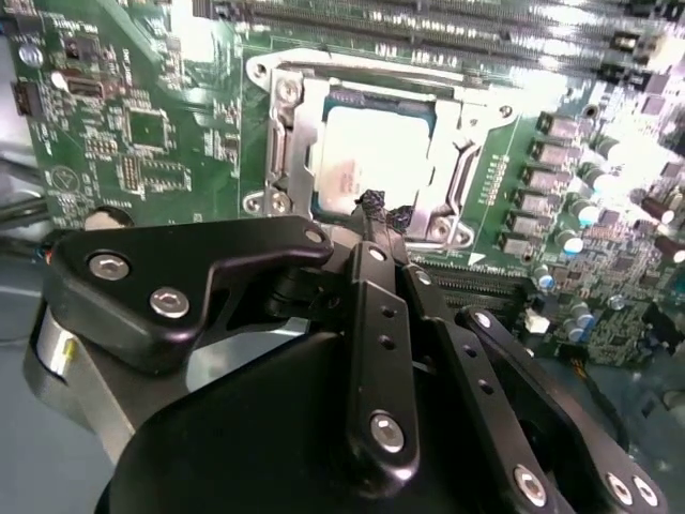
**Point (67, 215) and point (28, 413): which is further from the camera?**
Point (67, 215)

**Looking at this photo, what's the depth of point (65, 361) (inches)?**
2.9 inches

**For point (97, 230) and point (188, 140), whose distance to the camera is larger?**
Point (188, 140)

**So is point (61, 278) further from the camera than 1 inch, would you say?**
Yes

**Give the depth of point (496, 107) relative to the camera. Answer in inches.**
6.3 inches

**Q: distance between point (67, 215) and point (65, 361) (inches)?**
6.0 inches

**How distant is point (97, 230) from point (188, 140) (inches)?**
4.2 inches

